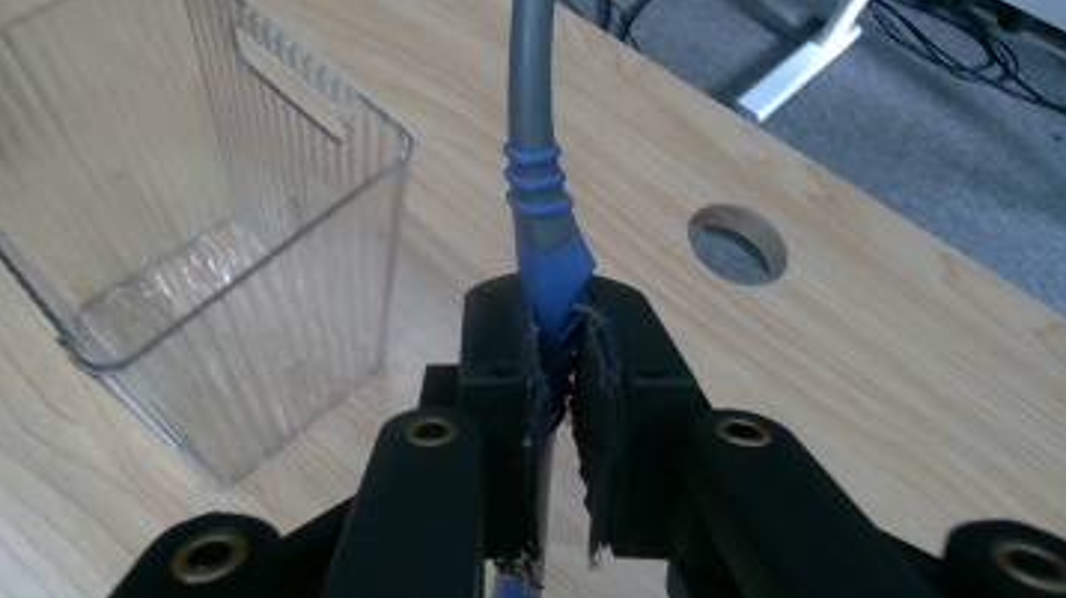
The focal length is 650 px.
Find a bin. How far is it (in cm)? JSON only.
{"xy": [153, 200], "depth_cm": 24.6}
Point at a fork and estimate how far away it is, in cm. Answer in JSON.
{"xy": [540, 227], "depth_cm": 9.6}
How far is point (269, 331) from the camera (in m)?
0.166
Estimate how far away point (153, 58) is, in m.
0.209
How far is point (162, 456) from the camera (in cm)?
22.6
